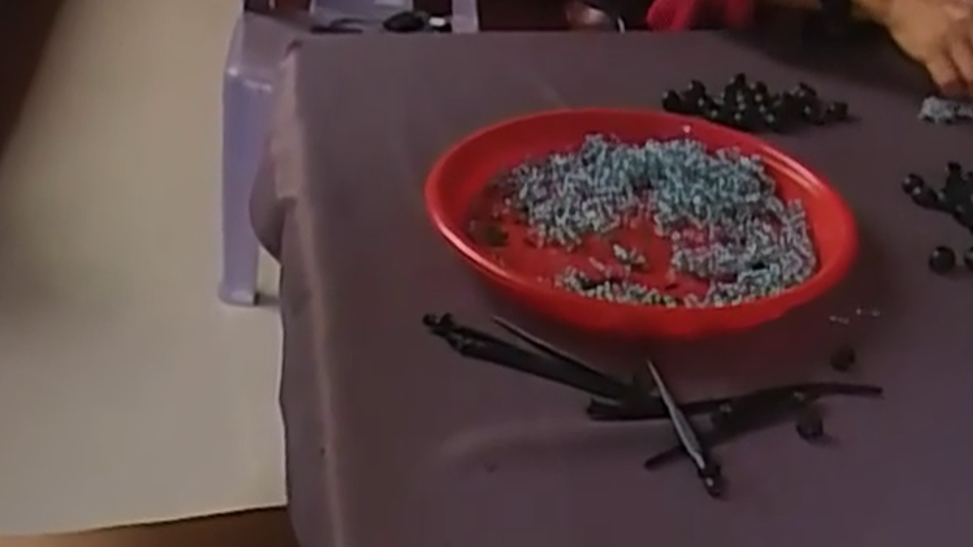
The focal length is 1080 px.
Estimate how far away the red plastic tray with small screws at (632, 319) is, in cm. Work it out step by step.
Edges: (425, 208), (858, 232)
Physical size ≈ 26.7 cm
Size in pixels = √((858 − 425)² + (232 − 208)²) = 434 px
Distance from the camera = focal length × physical size ÷ size in pixels = 1080 × 26.7 ÷ 434 = 66.4 cm
